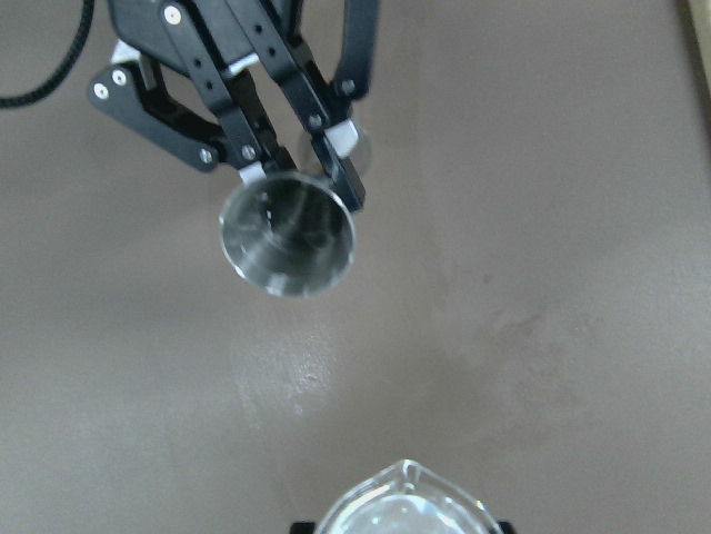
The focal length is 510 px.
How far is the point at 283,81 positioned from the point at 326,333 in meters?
0.222

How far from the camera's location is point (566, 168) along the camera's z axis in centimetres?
33.2

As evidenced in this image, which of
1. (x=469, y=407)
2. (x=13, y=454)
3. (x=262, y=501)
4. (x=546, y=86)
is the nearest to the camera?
(x=546, y=86)

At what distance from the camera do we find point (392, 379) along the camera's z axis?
0.360 m

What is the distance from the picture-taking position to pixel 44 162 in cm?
39.3

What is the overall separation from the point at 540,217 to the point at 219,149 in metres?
0.225

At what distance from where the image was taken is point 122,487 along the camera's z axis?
40.2cm

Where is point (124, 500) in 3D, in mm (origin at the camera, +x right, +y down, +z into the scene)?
(-182, 184, 402)

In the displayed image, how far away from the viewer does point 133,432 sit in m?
0.397

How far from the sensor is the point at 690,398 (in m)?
0.329

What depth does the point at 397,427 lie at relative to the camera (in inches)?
14.26

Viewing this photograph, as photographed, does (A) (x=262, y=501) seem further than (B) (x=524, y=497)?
Yes

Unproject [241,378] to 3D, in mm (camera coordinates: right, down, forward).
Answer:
(-85, 84, 379)

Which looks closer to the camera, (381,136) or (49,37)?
(381,136)

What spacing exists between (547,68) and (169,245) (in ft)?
0.947

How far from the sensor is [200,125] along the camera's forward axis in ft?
0.649

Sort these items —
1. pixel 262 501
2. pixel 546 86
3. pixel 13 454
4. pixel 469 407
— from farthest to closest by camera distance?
1. pixel 13 454
2. pixel 262 501
3. pixel 469 407
4. pixel 546 86

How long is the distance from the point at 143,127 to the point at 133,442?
295 mm

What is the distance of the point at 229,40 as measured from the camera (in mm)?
170

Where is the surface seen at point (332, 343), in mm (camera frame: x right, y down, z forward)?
(-17, 55, 366)

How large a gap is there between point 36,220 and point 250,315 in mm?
187

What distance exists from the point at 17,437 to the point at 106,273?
16.0 centimetres
